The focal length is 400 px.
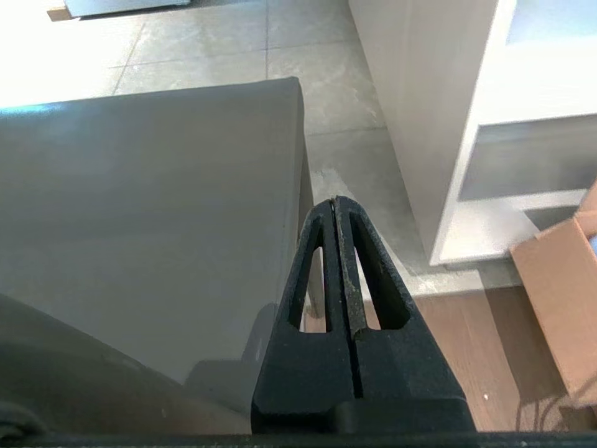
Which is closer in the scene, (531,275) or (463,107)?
(463,107)

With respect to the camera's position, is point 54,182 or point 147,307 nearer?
point 147,307

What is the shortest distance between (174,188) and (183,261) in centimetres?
8.0

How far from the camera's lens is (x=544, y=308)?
2.287 ft

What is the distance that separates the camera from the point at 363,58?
159.5cm

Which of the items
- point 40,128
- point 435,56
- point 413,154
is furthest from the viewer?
point 413,154

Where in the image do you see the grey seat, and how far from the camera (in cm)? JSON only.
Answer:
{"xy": [120, 205], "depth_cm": 35.2}

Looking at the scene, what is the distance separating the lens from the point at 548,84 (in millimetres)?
552

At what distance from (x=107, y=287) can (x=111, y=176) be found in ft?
0.400

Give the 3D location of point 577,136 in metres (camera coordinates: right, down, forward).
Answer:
(0.707, -0.222, 0.995)

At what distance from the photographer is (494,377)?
0.776 metres

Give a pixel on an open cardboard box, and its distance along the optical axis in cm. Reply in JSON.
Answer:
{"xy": [592, 311], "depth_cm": 63.7}

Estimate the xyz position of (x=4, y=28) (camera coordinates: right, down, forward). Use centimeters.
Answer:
(-156.8, -104.1, 213.4)

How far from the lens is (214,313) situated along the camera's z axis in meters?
0.278

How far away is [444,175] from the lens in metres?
0.692

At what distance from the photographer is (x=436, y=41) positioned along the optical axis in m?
0.679

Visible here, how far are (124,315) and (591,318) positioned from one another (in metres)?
0.698

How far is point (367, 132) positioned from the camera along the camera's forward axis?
50.94 inches

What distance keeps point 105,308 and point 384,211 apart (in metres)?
0.868
